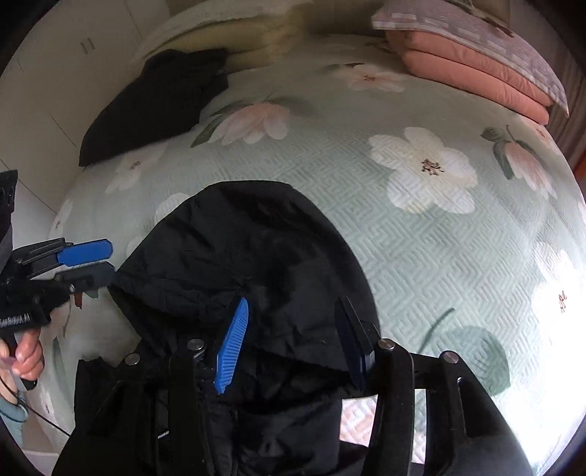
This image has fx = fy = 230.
Comparing the spot at pixel (308, 104) with the spot at pixel (441, 161), the object at greater depth is the spot at pixel (308, 104).
Looking at the spot at pixel (311, 186) and the spot at pixel (373, 365), the one further back is the spot at pixel (311, 186).
Looking through the camera, the spot at pixel (299, 425) is about 6 inches away.
The Euclidean distance from the spot at pixel (441, 161) to the spot at pixel (269, 292) measures 13 inches.
The range from the camera to the spot at pixel (269, 292) is 8 inches.
